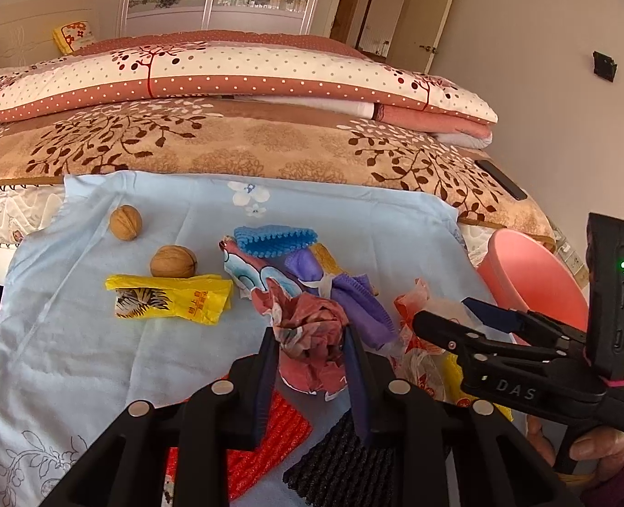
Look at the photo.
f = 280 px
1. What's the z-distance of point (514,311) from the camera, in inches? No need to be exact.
7 in
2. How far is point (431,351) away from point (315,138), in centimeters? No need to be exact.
38 cm
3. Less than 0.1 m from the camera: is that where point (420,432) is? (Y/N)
Y
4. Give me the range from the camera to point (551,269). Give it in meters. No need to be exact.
0.35 m
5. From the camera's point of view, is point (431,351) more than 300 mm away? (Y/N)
N
